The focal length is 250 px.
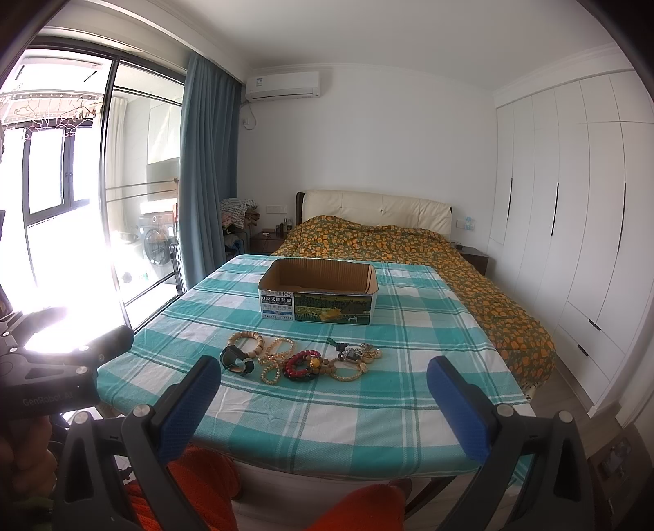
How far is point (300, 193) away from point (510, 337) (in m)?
2.421

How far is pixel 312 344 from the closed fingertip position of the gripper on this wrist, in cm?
41.1

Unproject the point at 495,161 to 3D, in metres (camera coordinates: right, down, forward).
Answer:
(2.096, -1.474, 2.243)

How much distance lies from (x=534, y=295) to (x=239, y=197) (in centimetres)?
339.3

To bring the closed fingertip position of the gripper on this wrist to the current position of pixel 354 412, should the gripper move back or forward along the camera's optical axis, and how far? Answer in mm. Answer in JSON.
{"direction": "forward", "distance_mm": 228}

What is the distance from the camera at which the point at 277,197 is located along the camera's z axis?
2.784 metres

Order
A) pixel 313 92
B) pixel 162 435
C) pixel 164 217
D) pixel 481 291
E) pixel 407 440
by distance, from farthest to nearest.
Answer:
pixel 164 217 → pixel 313 92 → pixel 481 291 → pixel 407 440 → pixel 162 435

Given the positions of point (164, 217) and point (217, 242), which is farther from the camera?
point (164, 217)

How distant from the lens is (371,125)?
7.684 feet

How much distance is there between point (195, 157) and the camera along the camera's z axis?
168.9 cm

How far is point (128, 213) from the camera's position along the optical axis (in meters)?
2.404

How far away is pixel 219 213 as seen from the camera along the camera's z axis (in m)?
2.111

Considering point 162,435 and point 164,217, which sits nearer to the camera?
point 162,435

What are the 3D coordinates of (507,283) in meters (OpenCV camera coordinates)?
(2.011, 0.005, 2.188)

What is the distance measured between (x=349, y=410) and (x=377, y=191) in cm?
262.2

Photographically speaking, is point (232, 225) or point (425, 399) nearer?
point (425, 399)

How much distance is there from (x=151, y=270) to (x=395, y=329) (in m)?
2.914

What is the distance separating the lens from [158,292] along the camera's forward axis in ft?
6.448

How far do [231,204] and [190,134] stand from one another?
41.71 inches

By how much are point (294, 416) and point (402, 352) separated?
0.268 metres

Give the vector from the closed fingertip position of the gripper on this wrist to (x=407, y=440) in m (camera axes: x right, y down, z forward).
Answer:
(0.123, 0.195, 0.170)

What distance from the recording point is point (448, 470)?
254mm

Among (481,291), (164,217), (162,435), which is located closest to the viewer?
(162,435)

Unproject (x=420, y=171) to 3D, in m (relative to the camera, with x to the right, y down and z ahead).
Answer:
(1.094, -1.247, 2.464)

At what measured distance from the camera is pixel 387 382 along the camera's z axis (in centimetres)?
42.2

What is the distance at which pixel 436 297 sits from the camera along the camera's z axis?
751 millimetres

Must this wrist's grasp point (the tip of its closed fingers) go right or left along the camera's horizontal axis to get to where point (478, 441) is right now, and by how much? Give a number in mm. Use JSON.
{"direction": "right", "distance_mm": 57}
